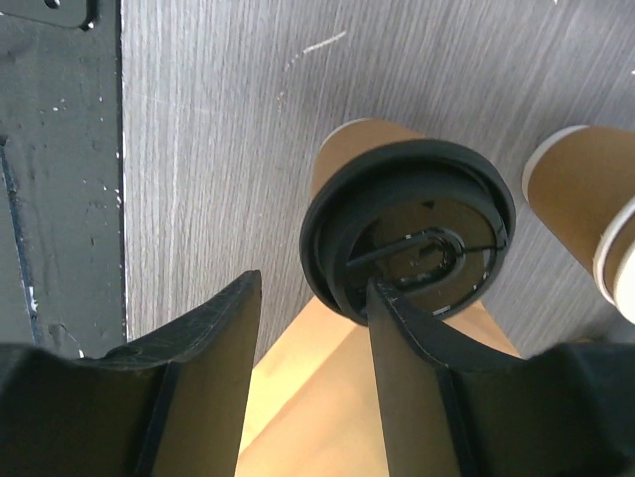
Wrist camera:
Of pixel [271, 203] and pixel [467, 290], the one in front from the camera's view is pixel [467, 290].
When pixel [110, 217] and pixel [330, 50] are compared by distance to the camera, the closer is pixel [330, 50].
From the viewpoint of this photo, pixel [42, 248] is 10 inches away.
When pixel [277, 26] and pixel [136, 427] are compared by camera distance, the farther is pixel [277, 26].
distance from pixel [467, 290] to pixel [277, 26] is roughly 6 inches
